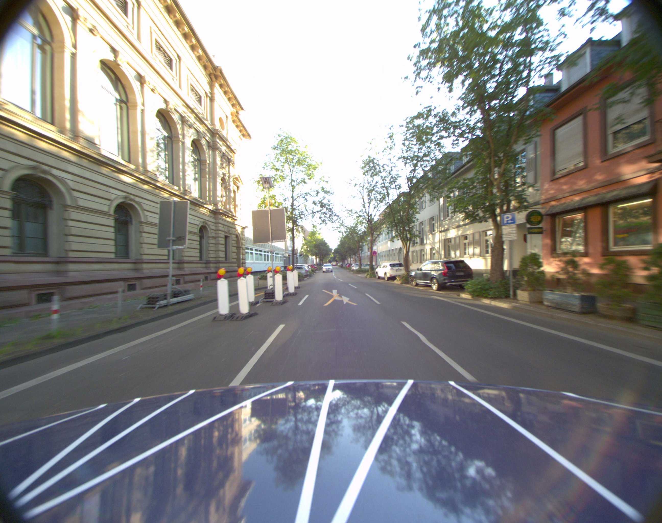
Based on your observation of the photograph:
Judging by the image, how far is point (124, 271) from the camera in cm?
1050

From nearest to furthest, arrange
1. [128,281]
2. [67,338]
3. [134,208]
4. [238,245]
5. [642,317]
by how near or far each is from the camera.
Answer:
[642,317], [67,338], [128,281], [134,208], [238,245]

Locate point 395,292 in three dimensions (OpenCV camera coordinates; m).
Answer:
(3.45, 1.57, 12.71)

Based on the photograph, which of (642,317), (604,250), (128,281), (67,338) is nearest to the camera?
(642,317)

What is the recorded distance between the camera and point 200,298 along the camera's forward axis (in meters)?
11.3

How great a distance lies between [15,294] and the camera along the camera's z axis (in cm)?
659

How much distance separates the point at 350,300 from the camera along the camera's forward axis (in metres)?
10.0

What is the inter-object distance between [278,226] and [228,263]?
1081 centimetres

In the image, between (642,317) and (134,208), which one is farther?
(134,208)

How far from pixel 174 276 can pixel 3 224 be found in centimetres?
692

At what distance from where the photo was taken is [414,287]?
623 inches

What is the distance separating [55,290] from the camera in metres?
7.58

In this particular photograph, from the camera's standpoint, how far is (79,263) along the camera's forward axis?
8.27 metres

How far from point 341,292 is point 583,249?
1053 cm

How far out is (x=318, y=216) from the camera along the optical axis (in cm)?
2438

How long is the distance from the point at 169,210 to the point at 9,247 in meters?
4.18

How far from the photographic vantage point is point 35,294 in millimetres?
7056

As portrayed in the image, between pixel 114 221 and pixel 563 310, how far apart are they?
668 inches

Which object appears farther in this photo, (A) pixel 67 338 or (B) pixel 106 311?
(B) pixel 106 311

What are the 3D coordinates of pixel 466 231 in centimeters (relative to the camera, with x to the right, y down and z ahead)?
(1019, -246, 1768)

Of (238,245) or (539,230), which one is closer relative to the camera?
(539,230)

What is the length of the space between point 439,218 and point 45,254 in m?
24.5

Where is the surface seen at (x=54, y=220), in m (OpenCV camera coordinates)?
(-9.48, -1.50, 7.95)
